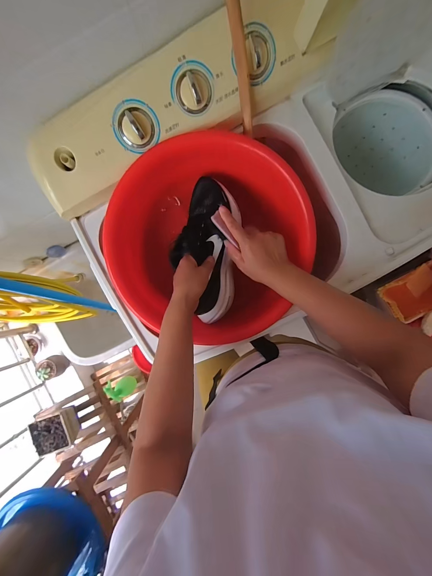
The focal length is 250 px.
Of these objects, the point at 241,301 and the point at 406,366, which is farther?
the point at 241,301

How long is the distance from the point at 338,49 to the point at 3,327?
1.52 metres

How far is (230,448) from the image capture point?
0.779 feet

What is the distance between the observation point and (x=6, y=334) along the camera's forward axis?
1064mm

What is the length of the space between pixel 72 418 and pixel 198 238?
2.550 feet

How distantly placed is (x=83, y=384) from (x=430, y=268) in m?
1.37

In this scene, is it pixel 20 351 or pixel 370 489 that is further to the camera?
pixel 20 351

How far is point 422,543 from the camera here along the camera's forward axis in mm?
146

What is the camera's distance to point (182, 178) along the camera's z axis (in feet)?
1.62

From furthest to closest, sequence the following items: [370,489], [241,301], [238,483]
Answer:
[241,301] → [238,483] → [370,489]

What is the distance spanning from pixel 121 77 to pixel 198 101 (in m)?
0.14

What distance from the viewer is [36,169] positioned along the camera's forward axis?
1.351 ft

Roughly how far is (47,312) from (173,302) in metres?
0.76

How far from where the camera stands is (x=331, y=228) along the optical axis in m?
0.49

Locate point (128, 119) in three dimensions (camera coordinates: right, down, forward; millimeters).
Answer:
(-138, -267, 390)

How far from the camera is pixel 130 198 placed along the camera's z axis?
0.44 meters

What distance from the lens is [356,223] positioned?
1.532 feet

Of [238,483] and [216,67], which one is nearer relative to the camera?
[238,483]

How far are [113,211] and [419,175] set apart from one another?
71.6cm

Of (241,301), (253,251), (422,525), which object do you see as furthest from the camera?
(241,301)

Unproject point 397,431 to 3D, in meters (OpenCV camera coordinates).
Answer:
(0.140, 0.111, 0.190)

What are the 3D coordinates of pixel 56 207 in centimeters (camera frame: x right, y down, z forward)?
(-29.0, -14.6, 44.7)

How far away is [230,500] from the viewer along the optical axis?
0.20 meters
